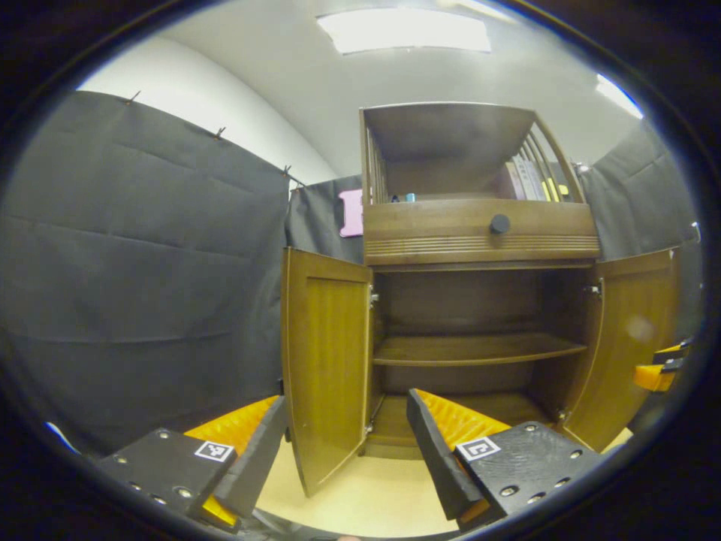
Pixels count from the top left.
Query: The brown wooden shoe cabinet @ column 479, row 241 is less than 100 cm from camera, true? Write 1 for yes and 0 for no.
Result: 1
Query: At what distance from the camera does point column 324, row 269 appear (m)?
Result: ~0.360 m
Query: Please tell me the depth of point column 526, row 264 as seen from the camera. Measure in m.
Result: ~0.465 m
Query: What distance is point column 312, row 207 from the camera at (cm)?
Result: ~144.3 cm
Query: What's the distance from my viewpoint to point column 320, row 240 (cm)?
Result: ~141.8 cm
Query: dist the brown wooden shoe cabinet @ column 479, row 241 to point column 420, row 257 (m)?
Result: ~0.147 m
